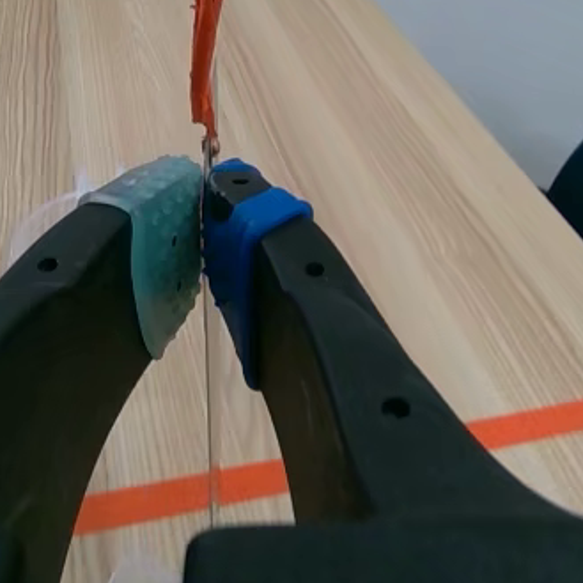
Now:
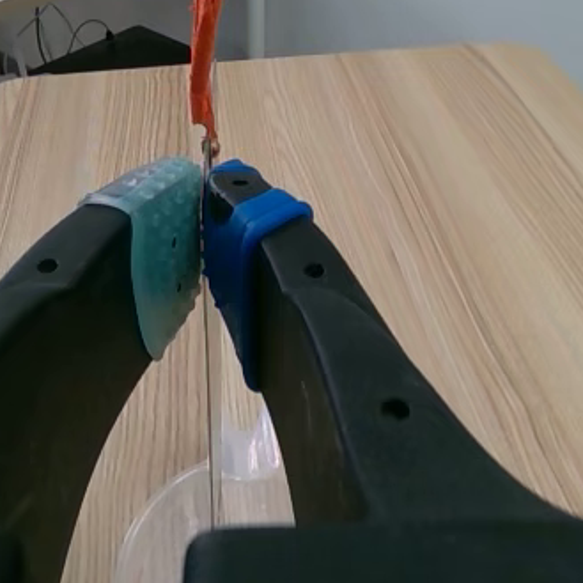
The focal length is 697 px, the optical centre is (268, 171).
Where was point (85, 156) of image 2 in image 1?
out of view
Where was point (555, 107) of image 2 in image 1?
[362, 23]
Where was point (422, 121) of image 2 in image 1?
[256, 27]
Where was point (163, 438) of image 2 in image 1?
[36, 225]
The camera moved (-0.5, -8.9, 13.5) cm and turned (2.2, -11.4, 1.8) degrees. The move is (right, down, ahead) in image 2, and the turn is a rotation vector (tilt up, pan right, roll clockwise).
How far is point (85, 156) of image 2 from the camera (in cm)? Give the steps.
Match in image 1: out of view, so can't triangulate
Depth: about 61.3 cm
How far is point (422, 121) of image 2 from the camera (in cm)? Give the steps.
Match in image 1: (256, 27)
Lens distortion: small
With the camera's turn undone = (256, 27) rotated by (-2.2, 11.4, -1.8) degrees = (391, 51)
Shift in y = 51 - 121 = -70 px
Pixels from centre = 51 - 171 = -120 px
Depth = (focal length * move down - pixels from centre * move ahead) / shift = (697 * (-8.9) - (-120) * 13.5) / (-70) = (-6203.3 - (-1620)) / (-70) = -4583.3 / (-70) = 65.5 cm
